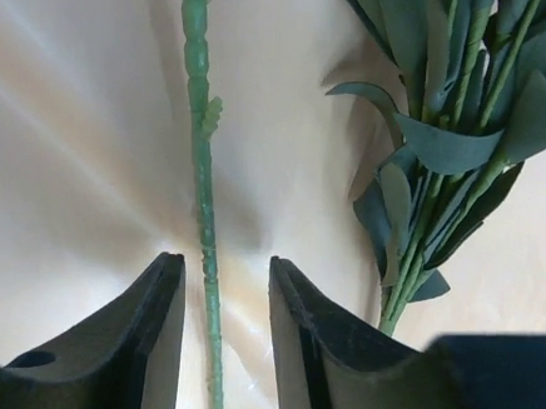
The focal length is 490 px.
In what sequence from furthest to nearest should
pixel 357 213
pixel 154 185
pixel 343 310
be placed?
pixel 357 213 > pixel 154 185 > pixel 343 310

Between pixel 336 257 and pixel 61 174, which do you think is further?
pixel 336 257

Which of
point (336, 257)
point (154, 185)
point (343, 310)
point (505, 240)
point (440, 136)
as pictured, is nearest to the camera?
point (343, 310)

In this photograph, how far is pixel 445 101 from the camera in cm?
12.3

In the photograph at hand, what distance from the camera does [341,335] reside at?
84mm

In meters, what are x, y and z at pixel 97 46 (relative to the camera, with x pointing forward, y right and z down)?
(0.119, -0.044, -0.039)

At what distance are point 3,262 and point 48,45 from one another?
0.067 m

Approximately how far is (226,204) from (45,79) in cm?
6.4

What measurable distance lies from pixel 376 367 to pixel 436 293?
0.490 ft

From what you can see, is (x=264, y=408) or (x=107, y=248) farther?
(x=264, y=408)

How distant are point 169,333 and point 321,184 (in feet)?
0.268

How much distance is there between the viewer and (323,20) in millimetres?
136

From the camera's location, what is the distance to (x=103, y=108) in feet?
0.416

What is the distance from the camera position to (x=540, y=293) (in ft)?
0.815

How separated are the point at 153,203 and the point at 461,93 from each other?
8.9cm

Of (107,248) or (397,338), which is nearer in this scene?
(107,248)

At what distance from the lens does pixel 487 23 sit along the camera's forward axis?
111 mm

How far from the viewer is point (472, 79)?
119mm

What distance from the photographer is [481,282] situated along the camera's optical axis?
0.742 ft

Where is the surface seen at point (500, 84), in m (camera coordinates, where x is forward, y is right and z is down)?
(0.117, 0.052, -0.028)

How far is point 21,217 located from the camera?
13.5 centimetres

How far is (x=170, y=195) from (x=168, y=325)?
0.058 meters

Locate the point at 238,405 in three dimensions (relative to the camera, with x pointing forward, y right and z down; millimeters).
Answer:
(216, -15, 89)
